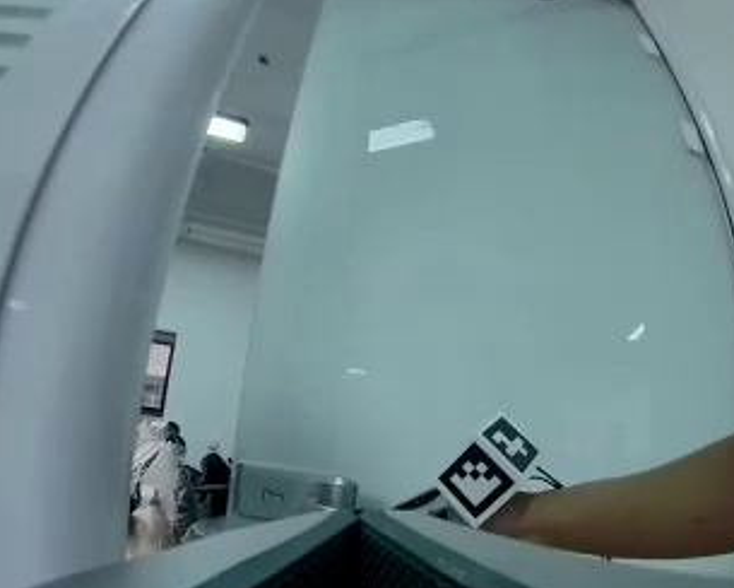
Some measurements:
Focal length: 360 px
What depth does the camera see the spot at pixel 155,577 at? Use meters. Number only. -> 0.059
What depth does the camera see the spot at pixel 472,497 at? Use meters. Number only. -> 0.293
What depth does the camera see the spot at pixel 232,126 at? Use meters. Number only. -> 2.208
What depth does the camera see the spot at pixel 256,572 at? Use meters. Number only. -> 0.065
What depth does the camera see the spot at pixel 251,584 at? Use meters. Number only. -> 0.060
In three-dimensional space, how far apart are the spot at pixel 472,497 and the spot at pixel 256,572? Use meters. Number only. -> 0.286
